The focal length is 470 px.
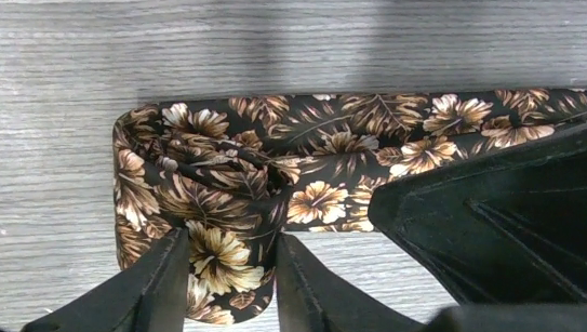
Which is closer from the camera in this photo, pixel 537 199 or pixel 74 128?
pixel 537 199

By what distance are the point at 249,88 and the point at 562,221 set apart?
0.339 feet

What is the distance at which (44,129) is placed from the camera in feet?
0.514

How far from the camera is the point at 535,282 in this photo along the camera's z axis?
0.112 meters

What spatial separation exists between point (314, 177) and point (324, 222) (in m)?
0.022

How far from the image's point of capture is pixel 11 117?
0.152 meters

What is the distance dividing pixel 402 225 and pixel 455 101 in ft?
0.206

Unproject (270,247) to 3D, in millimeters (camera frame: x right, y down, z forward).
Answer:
(-7, 24, 139)

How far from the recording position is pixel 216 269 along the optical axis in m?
0.137

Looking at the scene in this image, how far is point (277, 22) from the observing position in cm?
16.1

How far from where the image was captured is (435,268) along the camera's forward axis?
0.134m

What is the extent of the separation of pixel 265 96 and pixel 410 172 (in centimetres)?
6.2

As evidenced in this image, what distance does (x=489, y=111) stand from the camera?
0.186 metres

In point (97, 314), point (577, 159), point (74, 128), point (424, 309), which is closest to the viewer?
point (97, 314)

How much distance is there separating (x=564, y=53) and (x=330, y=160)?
0.098m

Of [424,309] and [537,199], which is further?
[424,309]

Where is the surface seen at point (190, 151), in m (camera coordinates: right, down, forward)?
(-0.032, -0.004, 0.144)

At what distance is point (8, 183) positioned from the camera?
16.1cm

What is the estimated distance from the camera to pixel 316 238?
0.200 metres

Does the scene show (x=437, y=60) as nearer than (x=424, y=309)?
Yes

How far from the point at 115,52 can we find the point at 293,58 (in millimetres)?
61

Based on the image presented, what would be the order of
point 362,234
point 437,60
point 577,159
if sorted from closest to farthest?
point 577,159 < point 437,60 < point 362,234

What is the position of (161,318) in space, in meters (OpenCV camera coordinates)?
(-0.028, 0.033, 0.097)
